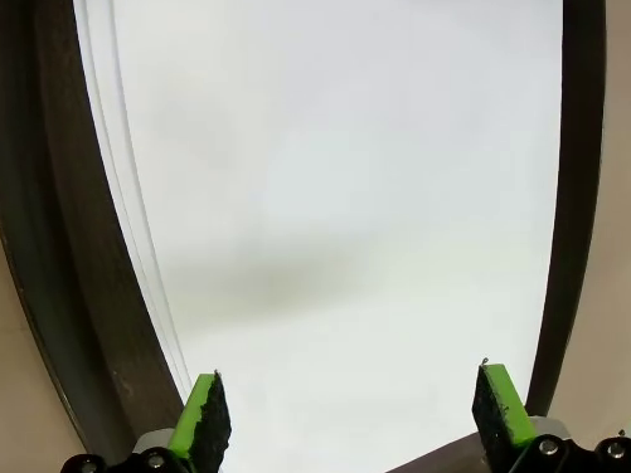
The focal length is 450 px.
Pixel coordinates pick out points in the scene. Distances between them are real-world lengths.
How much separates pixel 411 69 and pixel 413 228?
7.6 cm

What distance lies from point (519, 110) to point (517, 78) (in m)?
0.017

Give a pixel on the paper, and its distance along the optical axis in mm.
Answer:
(341, 181), 194 mm

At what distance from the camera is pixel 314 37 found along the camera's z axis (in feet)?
0.551

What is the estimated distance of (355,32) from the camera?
0.173 m

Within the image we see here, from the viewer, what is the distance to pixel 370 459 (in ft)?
0.879

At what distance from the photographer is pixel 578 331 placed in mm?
332

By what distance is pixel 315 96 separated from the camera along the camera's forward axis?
0.176m

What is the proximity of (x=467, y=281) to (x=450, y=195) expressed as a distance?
0.055 m

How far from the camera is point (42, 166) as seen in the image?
14.2cm

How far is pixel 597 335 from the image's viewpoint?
13.88 inches

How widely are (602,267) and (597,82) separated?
6.74 inches

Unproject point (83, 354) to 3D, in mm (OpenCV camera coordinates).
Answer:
(-96, 48, 167)

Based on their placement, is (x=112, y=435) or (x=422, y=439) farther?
(x=422, y=439)

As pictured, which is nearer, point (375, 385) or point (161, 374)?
point (161, 374)

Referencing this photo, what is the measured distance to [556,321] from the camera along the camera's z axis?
27.4 centimetres

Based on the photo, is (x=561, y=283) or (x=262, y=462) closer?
(x=262, y=462)

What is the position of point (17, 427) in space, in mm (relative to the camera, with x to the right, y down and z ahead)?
(-142, 88, 169)
